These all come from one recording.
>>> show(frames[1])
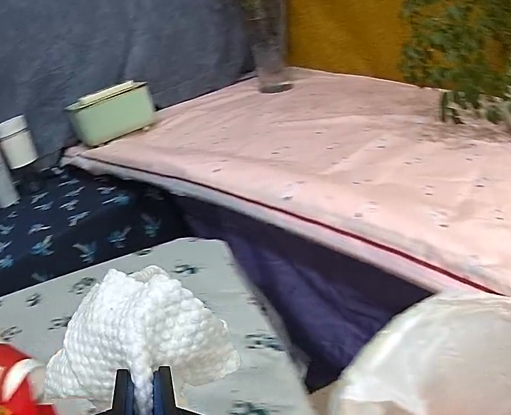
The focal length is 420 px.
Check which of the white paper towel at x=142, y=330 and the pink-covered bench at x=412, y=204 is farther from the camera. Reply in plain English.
Comparing the pink-covered bench at x=412, y=204 and the white paper towel at x=142, y=330, the more distant object is the pink-covered bench.

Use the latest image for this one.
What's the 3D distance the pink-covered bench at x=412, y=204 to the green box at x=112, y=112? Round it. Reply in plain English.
The Euclidean distance from the pink-covered bench at x=412, y=204 to the green box at x=112, y=112 measures 28 in.

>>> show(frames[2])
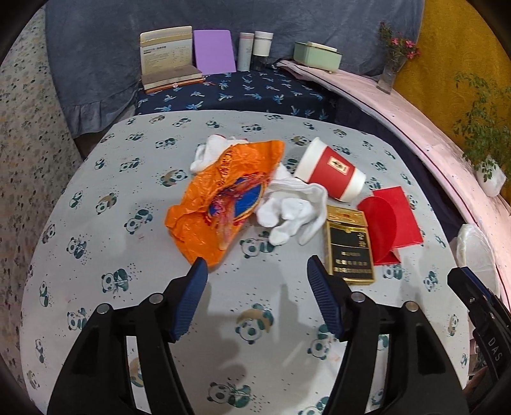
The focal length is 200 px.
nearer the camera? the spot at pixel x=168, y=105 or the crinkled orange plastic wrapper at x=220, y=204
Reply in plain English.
Weighing the spot at pixel x=168, y=105 against the crinkled orange plastic wrapper at x=220, y=204 for camera distance, the nearer is the crinkled orange plastic wrapper at x=220, y=204.

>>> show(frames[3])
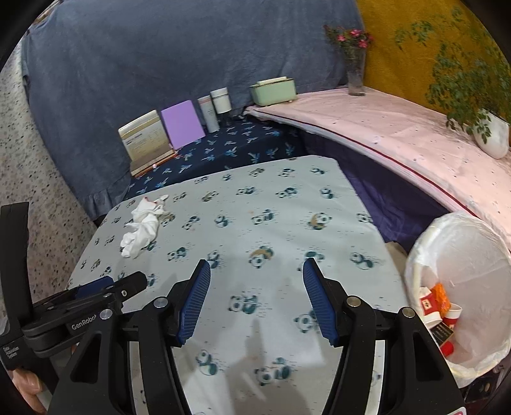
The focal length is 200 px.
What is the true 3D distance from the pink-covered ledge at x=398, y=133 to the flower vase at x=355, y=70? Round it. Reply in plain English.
As the crow flies, the pink-covered ledge at x=398, y=133 to the flower vase at x=355, y=70 is 26 in.

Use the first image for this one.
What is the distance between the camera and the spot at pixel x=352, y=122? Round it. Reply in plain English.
Looking through the camera, the spot at pixel x=352, y=122 is about 31 in away.

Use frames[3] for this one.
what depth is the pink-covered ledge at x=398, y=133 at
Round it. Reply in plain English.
The z-distance from the camera to the pink-covered ledge at x=398, y=133 is 15 in.

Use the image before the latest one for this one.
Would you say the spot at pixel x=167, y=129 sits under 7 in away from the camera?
no

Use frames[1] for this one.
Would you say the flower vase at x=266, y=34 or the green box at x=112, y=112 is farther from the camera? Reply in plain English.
Of the flower vase at x=266, y=34 and the green box at x=112, y=112, the one farther from the camera is the flower vase.

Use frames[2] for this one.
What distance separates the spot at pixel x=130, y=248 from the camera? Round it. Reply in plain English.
The image puts the spot at pixel x=130, y=248 at a depth of 7 in.

